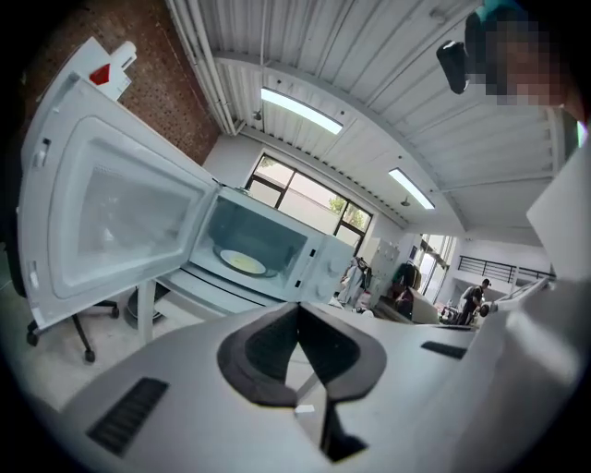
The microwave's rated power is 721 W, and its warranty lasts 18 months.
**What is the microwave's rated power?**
721 W

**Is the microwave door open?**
Yes, it is open.

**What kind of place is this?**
A large indoor workspace with a high white ceiling.

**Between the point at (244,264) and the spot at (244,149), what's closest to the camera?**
It looks like the point at (244,264) is nearer.

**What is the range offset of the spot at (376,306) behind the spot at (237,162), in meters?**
Depth difference is 0.60 metres.

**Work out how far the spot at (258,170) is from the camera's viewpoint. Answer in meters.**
The depth is 2.82 metres.

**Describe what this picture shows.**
A wide-angle view from a gripper with black fingers facing an open white microwave in a large room, with people in the background.

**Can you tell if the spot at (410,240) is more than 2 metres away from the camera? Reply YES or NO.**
YES

